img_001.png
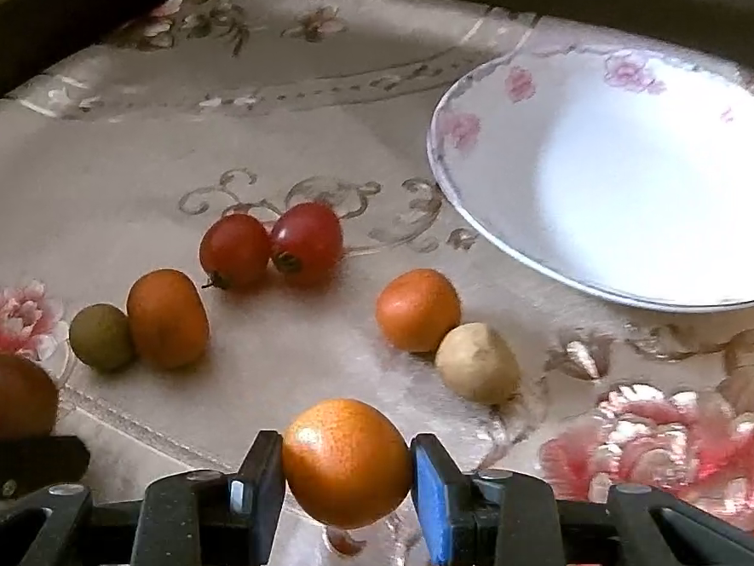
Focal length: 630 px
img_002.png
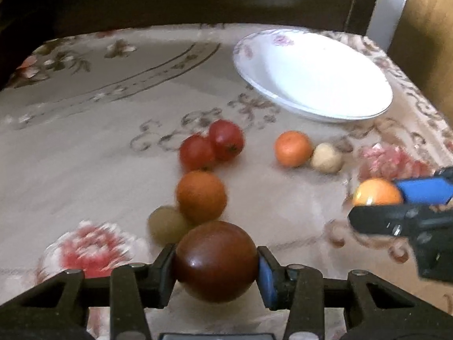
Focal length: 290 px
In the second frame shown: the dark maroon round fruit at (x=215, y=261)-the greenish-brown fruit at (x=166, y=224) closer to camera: The dark maroon round fruit
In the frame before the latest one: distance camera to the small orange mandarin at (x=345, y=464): 12 cm
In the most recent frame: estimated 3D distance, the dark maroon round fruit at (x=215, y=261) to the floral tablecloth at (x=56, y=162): 16 cm
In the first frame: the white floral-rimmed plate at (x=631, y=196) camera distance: 25 cm
